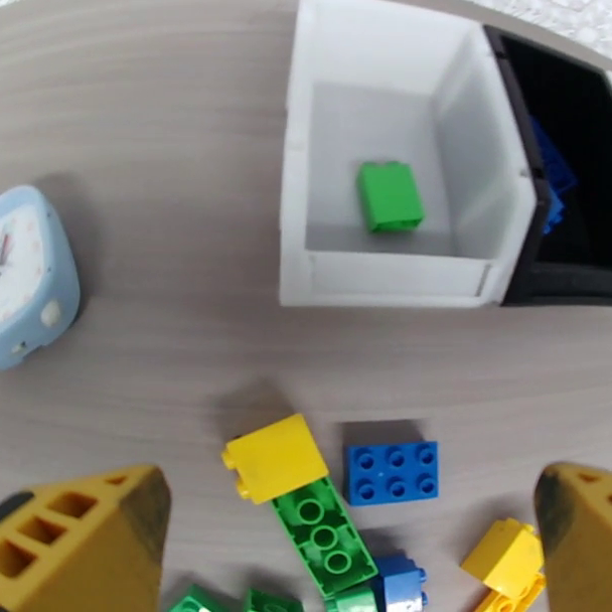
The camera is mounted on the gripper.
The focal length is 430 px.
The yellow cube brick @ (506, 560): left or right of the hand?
right

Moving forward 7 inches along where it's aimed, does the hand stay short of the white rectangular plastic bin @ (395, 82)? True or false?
true

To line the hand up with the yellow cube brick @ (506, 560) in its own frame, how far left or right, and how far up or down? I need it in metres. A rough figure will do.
0.09 metres to the right, 0.13 metres down

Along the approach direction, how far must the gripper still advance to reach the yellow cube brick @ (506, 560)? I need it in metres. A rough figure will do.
0.03 metres

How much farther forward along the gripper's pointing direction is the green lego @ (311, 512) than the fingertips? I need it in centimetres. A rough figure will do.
6 centimetres

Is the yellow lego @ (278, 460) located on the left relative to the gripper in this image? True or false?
true

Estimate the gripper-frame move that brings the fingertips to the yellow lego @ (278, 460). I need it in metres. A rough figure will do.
0.03 metres to the left, 0.07 metres down, 0.07 metres forward

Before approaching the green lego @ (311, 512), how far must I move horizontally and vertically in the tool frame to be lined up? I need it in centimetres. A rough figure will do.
2 centimetres to the left, 10 centimetres down

